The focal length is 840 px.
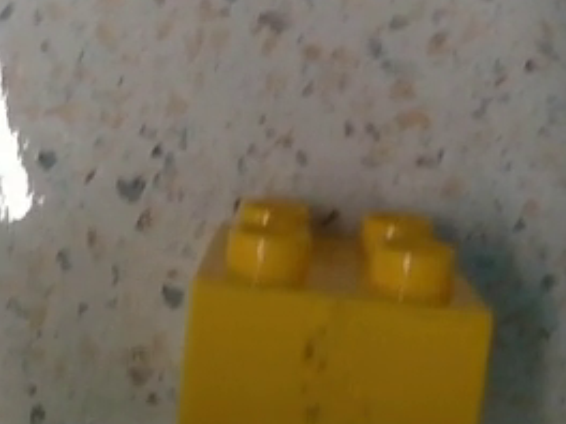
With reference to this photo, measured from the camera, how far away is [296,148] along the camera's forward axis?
0.383ft

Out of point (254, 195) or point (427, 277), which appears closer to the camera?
point (427, 277)

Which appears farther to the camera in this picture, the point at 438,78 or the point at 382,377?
the point at 438,78

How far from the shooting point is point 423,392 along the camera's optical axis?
0.292 feet

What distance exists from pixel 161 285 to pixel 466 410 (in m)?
0.049

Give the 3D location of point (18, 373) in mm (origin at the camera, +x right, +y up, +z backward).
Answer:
(-39, -24, -124)

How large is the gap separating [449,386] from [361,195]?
3.6cm

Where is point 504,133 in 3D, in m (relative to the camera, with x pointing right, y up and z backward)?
(0.030, 0.011, -0.116)

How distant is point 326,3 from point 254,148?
22mm

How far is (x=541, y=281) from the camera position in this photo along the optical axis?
11.9 cm

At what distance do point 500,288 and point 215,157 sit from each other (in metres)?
0.044

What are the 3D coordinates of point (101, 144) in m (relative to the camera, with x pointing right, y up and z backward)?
(-0.026, 0.010, -0.117)

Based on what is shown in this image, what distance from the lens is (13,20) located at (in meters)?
0.114

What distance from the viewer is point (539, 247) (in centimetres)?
11.8

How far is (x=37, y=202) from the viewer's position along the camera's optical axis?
119 millimetres

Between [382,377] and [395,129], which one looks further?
[395,129]

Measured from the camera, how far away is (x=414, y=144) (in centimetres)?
11.6

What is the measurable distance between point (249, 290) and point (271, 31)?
4.2 cm

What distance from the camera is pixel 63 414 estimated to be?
0.124 metres

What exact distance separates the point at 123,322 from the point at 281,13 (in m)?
0.049

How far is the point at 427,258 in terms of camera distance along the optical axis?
9.1cm
